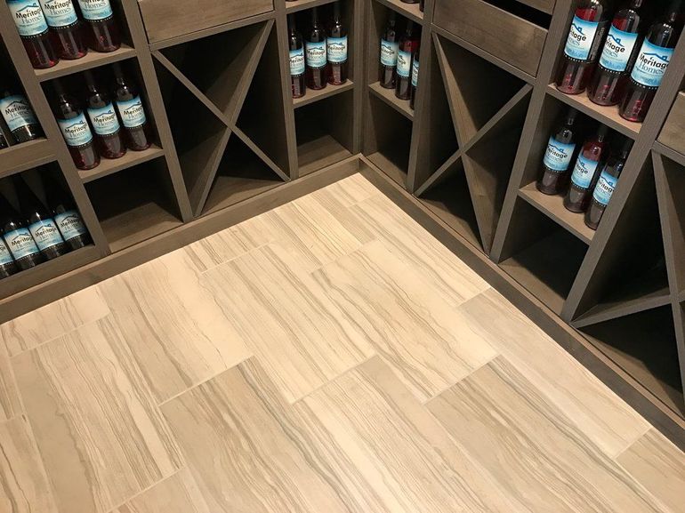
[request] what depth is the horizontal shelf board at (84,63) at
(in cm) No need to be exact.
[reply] It's roughly 221 centimeters from the lens.
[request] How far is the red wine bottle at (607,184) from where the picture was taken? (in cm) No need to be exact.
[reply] I'd say 213 centimeters.
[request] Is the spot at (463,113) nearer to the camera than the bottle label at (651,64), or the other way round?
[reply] I'd say the bottle label at (651,64).
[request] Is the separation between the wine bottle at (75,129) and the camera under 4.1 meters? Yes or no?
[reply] yes
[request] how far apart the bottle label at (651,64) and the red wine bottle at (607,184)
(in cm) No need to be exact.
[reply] The distance is about 33 centimeters.
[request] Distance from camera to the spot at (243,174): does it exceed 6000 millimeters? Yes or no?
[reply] no
